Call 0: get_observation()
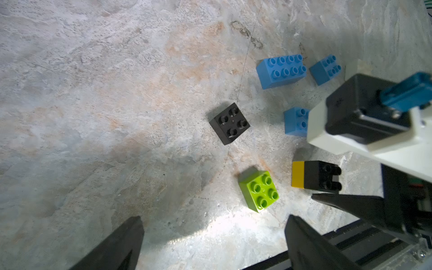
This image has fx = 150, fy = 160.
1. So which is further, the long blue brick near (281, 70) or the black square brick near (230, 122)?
The long blue brick.
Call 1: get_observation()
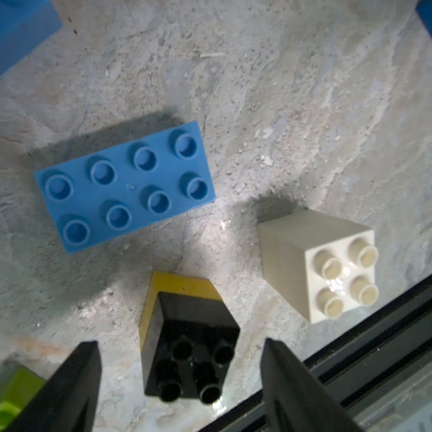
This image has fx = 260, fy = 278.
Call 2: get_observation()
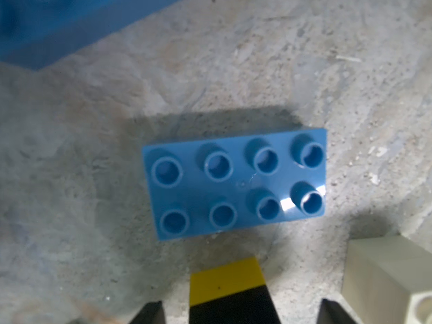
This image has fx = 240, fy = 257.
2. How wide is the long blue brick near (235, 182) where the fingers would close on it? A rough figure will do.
32 millimeters.
